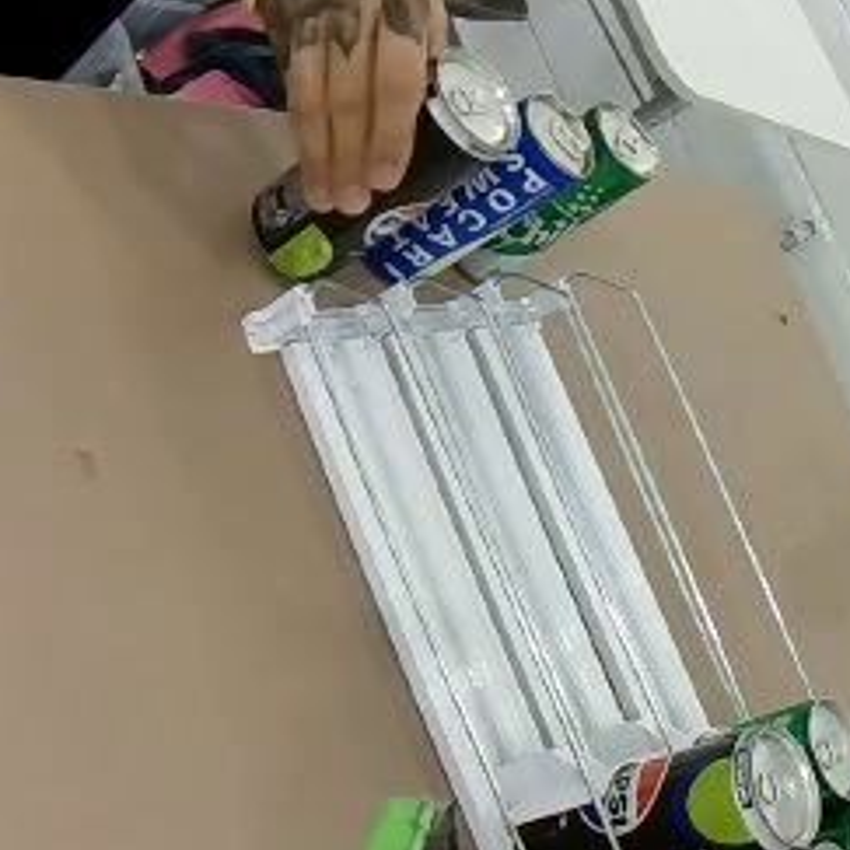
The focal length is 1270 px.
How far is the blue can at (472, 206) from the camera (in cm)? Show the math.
Physical size ~ 13.0 cm
Endpoints: (386, 278), (577, 120)
Apparent size = sqrt((577 - 386)**2 + (278 - 120)**2) = 248 px
Distance from the camera = focal length * physical size / apparent size = 1270 * 13.0 / 248 = 66.6 cm
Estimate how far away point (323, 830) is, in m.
0.502
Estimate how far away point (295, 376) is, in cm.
59.0
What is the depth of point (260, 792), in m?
0.485
